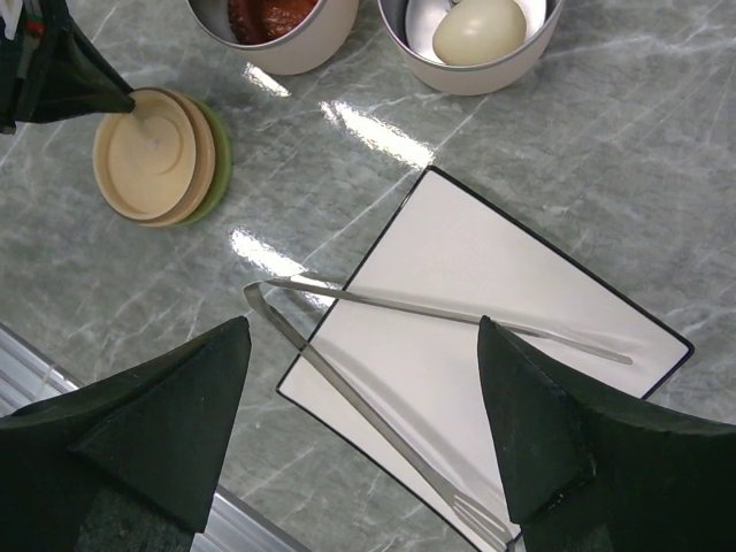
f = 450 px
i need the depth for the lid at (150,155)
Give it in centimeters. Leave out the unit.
37
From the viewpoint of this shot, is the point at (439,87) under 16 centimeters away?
no
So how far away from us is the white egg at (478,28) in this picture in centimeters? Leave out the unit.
29
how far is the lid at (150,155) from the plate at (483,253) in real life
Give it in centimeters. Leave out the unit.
28
